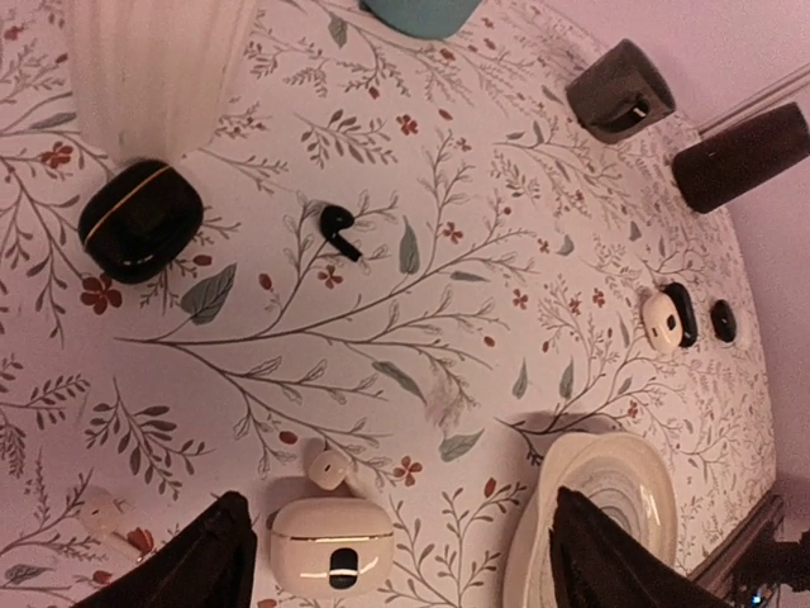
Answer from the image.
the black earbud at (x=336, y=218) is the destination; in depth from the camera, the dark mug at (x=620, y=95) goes closer
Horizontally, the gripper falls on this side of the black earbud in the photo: right
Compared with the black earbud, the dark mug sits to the right in the photo.
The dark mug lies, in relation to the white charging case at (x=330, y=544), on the right side of it in the image.
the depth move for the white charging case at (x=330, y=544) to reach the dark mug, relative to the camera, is farther
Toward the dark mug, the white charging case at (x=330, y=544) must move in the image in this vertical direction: up.
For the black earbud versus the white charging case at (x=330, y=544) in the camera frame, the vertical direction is up.
